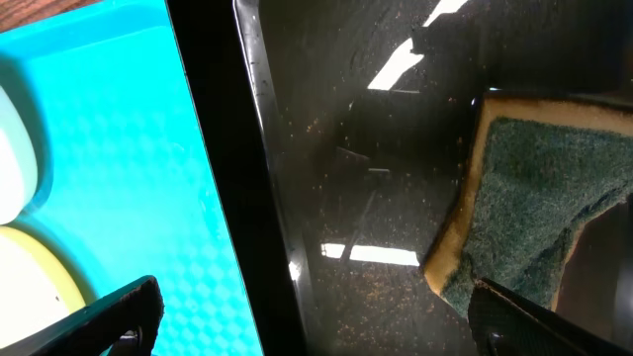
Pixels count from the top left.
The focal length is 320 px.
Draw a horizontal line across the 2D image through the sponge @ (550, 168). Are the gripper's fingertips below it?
Yes.

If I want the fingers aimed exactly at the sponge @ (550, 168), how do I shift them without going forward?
The move is 3 inches right and 1 inch up.

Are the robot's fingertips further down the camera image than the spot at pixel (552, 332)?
No.

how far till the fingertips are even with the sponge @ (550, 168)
Around 1 inch to go.

